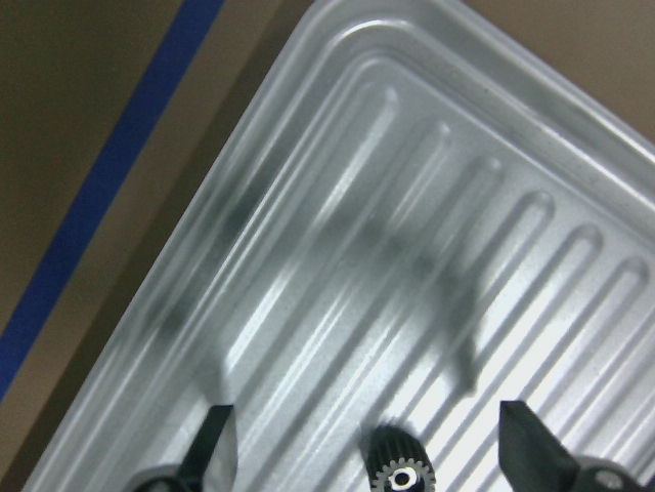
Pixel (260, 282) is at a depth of 149 millimetres.
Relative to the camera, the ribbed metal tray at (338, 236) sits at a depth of 148 millimetres.
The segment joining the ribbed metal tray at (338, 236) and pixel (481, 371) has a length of 66 millimetres.
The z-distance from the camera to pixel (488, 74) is 138 millimetres.
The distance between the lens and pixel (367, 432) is 161 millimetres.
